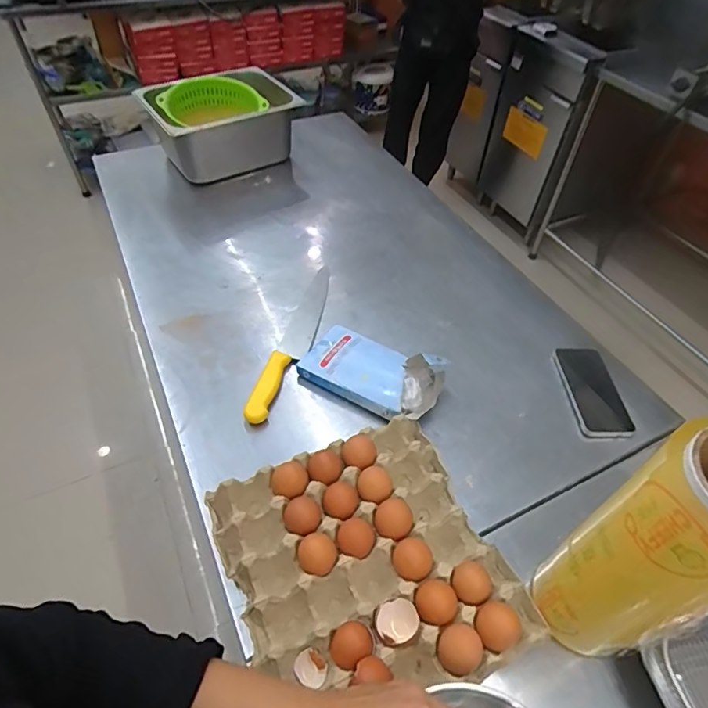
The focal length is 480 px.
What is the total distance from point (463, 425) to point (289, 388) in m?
0.271

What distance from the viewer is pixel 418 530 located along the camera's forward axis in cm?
55.8

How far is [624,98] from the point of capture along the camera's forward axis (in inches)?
73.87

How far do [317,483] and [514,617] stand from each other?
25.9 cm

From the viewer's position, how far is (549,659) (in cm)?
61.8

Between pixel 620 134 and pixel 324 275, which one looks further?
pixel 620 134

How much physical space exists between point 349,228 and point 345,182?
202 mm

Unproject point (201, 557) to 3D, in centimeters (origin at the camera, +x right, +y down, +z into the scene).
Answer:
(-44.2, 58.9, 138.3)

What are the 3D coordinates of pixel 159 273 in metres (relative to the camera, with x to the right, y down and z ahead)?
(-0.377, -0.157, 0.929)

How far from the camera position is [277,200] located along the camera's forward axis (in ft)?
3.528

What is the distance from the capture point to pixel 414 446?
24.92 inches

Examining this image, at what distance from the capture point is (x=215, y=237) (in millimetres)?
990

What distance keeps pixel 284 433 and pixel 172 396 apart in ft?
0.603

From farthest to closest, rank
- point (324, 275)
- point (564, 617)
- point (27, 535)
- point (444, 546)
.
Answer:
point (27, 535) → point (324, 275) → point (444, 546) → point (564, 617)

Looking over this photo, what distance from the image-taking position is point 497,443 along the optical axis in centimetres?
69.9

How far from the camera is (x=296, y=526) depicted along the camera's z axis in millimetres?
570

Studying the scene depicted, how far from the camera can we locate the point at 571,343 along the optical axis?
0.825m

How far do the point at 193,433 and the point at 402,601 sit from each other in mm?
363

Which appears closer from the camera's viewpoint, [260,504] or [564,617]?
[564,617]

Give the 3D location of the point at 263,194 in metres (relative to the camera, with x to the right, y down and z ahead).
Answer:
(-0.210, -0.369, 1.103)

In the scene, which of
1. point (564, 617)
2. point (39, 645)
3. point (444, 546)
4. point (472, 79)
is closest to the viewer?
point (39, 645)

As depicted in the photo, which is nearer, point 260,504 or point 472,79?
point 260,504

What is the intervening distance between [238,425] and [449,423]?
31.3cm
